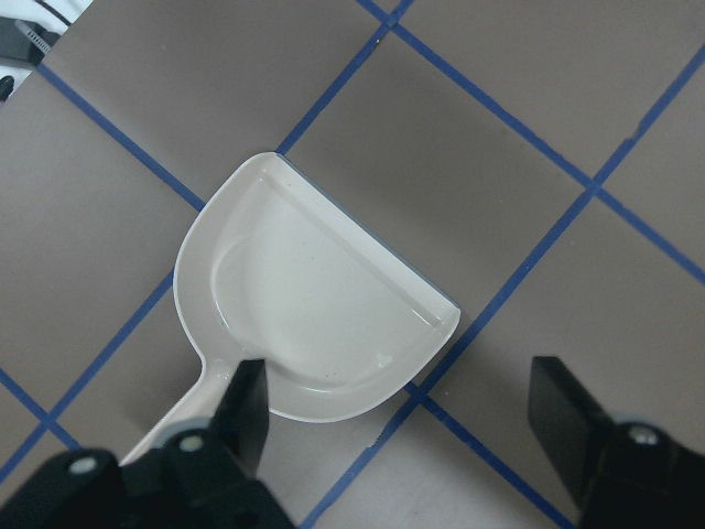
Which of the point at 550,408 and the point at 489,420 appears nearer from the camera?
the point at 550,408

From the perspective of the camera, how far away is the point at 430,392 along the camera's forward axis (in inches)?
17.19

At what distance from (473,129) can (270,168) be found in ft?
0.597

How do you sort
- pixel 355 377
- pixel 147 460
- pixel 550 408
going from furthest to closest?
pixel 355 377
pixel 550 408
pixel 147 460

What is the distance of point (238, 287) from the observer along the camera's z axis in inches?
17.45

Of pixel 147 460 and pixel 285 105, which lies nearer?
pixel 147 460

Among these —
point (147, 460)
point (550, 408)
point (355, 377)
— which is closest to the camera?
point (147, 460)

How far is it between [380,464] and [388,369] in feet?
0.264

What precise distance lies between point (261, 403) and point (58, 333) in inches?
15.41

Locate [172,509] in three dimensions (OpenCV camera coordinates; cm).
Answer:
(-3.4, 4.5, 9.3)

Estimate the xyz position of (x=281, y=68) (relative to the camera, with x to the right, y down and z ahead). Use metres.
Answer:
(-0.072, -0.175, 0.466)

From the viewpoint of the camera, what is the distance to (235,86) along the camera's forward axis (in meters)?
0.466

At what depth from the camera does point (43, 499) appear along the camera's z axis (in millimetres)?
86

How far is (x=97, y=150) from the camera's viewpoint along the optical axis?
465 mm

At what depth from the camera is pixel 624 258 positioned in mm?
443

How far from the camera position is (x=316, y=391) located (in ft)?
1.412

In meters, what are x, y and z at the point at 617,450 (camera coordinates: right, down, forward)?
(0.050, 0.037, 0.101)

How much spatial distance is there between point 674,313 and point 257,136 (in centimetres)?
39.3

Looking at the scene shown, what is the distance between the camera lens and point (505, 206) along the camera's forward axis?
0.449m

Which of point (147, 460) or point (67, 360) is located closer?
point (147, 460)

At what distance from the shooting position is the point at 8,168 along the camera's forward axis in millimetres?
467

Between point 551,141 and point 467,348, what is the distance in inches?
7.71

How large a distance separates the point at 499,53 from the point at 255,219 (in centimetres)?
26.3
